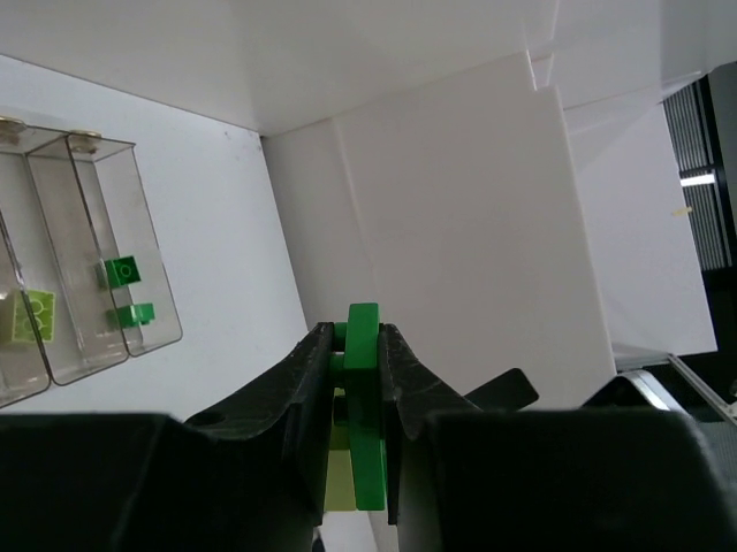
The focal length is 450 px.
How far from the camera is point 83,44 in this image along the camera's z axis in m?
0.454

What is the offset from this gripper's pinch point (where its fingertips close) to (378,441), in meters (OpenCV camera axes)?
(0.008, 0.030, -0.019)

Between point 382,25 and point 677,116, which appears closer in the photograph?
point 382,25

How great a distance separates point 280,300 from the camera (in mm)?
837

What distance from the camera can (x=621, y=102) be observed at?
137.1 centimetres

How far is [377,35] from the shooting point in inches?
22.60

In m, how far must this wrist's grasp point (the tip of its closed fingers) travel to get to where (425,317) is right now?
0.746

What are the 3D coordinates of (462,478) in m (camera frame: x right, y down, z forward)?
(0.006, 0.014, 0.031)

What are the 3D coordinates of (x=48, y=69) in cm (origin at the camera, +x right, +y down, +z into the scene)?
(-35.0, -23.1, 48.4)

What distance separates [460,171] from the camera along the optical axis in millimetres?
825

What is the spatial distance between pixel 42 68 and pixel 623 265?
5.300ft

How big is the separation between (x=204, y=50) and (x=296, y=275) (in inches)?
19.92

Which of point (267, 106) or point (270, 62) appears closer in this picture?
point (270, 62)

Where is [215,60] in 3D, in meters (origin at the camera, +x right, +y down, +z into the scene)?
(-0.191, -0.272, 0.547)

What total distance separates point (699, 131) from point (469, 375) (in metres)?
2.133

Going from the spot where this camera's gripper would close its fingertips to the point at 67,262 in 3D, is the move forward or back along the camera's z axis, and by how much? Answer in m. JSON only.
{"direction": "forward", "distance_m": 0.312}

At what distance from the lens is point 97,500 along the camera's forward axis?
1.20 inches

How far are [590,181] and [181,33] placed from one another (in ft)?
4.620

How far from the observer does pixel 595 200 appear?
1.521 metres

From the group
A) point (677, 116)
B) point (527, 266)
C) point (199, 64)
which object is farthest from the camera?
point (677, 116)

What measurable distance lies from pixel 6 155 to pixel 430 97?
2.103 ft

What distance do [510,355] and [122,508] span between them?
870 millimetres

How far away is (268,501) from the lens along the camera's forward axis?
0.061 meters

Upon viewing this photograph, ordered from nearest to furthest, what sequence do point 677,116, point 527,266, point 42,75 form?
point 42,75
point 527,266
point 677,116

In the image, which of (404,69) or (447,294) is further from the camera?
(447,294)

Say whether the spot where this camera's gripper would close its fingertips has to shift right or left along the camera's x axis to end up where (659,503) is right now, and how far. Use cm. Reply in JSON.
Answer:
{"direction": "right", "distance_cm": 2.5}

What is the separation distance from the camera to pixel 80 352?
1.498ft
